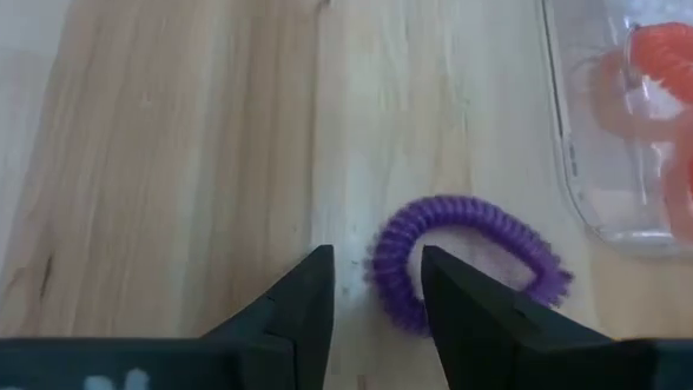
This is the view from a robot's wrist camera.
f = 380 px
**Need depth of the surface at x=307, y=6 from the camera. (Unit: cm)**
12.7 cm

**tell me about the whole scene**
a purple coiled loop is lying on a light wooden surface, with the two dark fingers of a gripper reaching in from the bottom. at the upper right there's a clear plastic container with some red-orange things in it.

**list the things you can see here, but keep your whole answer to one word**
coil

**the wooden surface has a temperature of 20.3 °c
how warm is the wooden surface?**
20.3 °c

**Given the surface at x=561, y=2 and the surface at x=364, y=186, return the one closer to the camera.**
The surface at x=364, y=186

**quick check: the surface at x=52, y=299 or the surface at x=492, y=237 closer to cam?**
The surface at x=52, y=299

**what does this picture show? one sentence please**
a dark two-fingered gripper is over a wooden surface with a purple coiled loop on it and a clear container of red-orange items off to the right.

